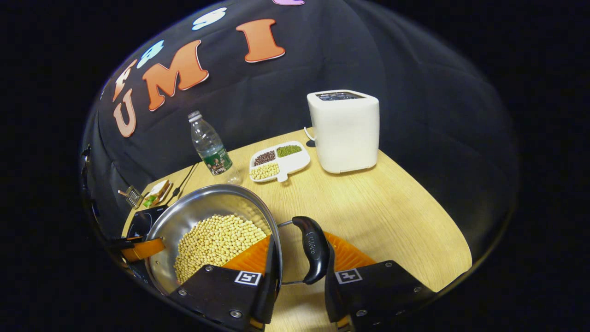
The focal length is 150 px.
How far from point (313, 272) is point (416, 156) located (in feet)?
2.268

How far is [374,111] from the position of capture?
18.2 cm

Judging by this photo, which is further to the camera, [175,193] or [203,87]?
[203,87]

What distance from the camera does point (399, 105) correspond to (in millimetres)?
442

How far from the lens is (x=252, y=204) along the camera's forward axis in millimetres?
185

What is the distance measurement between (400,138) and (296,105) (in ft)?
1.599

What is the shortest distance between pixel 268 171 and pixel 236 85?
1.324 ft

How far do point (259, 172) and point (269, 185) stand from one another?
0.039 metres

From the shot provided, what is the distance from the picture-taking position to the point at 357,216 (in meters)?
0.187

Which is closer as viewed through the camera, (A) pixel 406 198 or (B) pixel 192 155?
(A) pixel 406 198

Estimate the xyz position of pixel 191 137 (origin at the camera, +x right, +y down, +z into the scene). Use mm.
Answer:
(-432, -154, 476)

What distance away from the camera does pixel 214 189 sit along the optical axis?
0.218 m

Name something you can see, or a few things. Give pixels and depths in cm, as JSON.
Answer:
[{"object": "white toaster", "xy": [343, 131], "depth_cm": 20.8}]

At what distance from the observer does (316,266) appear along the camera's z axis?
85 millimetres

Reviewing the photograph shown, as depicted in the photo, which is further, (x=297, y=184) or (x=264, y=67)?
(x=264, y=67)

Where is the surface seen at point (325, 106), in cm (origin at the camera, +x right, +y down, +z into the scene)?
(4.3, -10.5, 19.1)

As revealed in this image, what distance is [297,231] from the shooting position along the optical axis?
19.0cm

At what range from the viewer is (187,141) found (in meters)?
0.481
